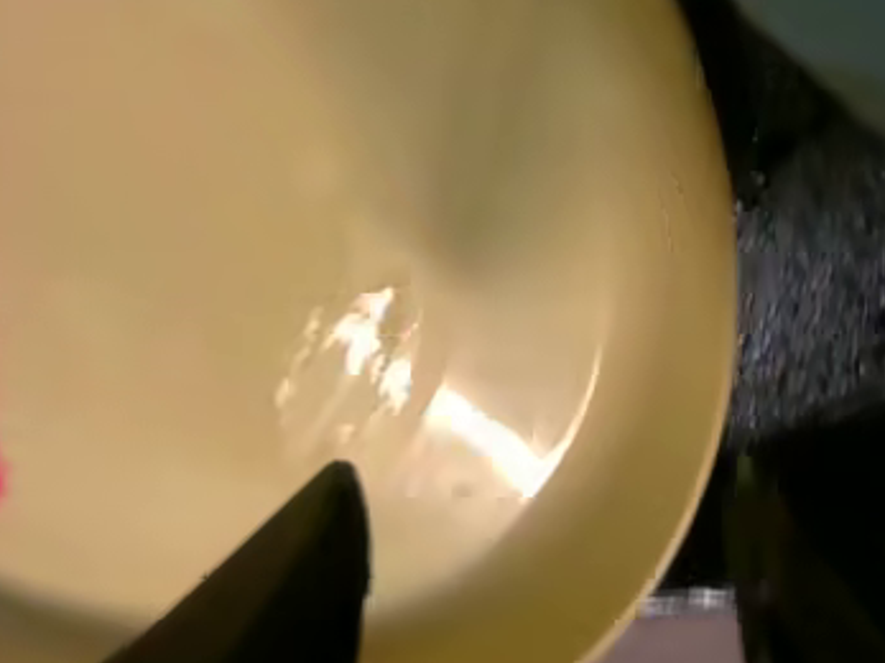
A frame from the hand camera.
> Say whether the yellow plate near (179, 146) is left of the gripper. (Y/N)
Y
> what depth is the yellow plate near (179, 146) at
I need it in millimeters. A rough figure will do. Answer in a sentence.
From the look of it, the yellow plate near (179, 146) is 113 mm from the camera.
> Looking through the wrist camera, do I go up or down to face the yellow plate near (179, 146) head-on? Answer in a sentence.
To be aimed dead at the yellow plate near (179, 146), I should move in my camera view up.
